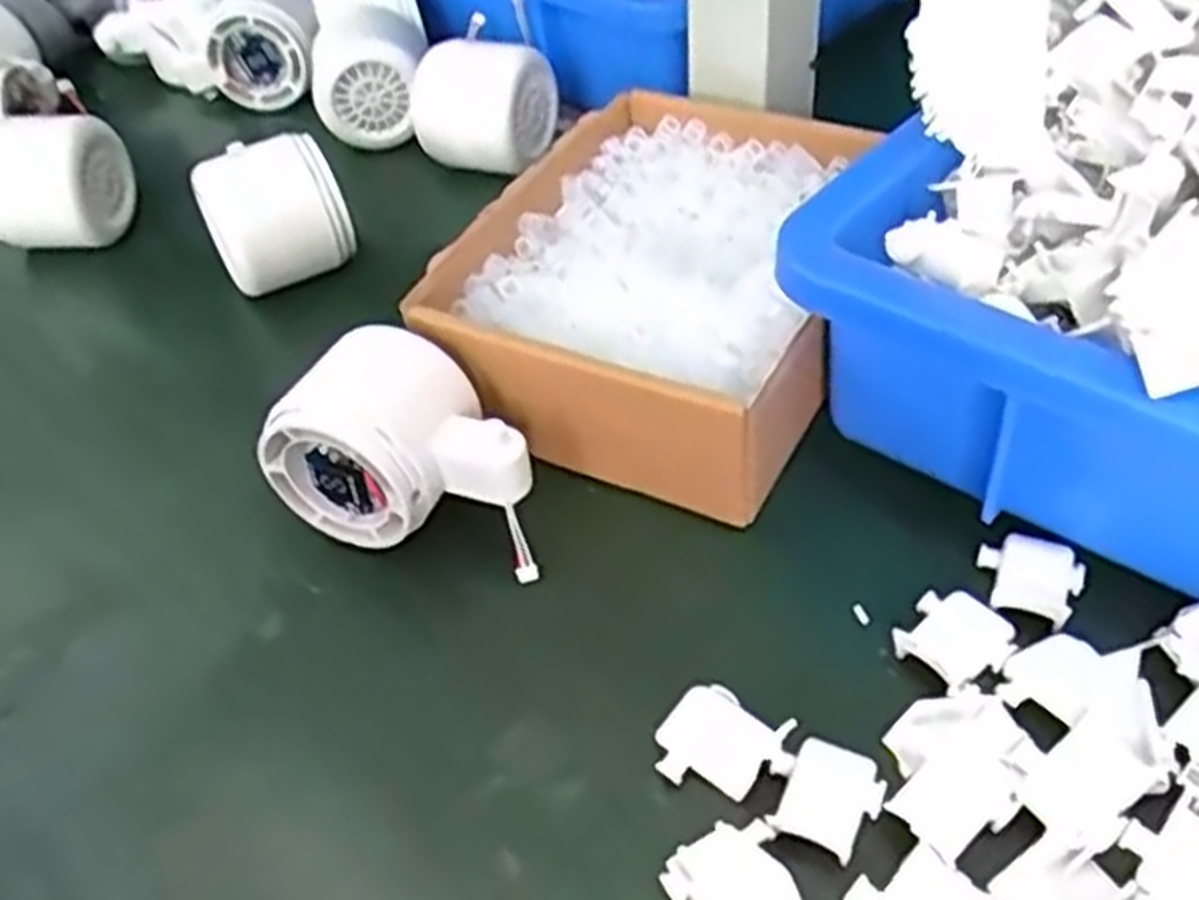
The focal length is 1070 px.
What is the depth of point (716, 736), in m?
0.289
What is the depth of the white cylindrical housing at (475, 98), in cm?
51.3
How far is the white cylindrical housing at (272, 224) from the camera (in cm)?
46.3
